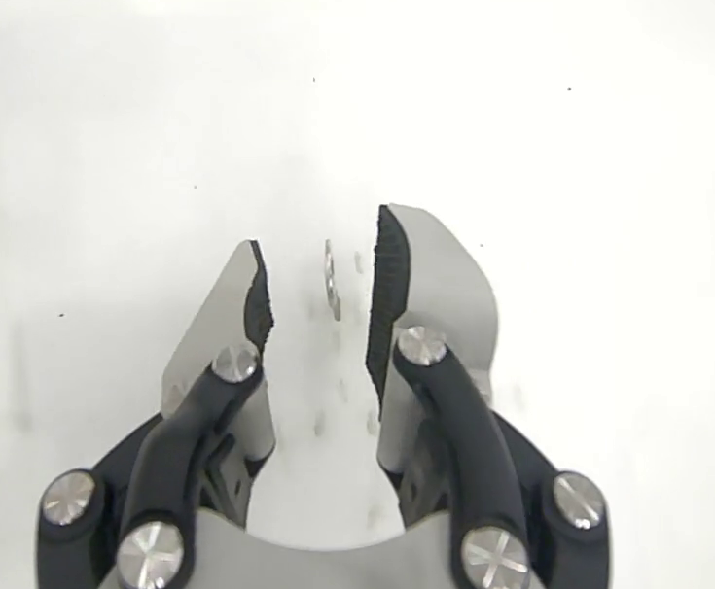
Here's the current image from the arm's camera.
How much distance separates the camera from the surface at <528, 294>?
Answer: Approximately 17.6cm
How far are the surface at <657, 62> and the surface at <528, 294> from each other?
Answer: Approximately 12.7cm
need distance the surface at <348, 195> to the surface at <291, 476>
Answer: Approximately 9.2cm
For this photo, is the surface at <268, 476> or the surface at <480, 171> closer to the camera?
Answer: The surface at <268, 476>
How far from the camera would you say the surface at <657, 62> is?
Answer: Approximately 20.4cm
Distance of the surface at <291, 476> from the lens?
Answer: Approximately 14.8cm
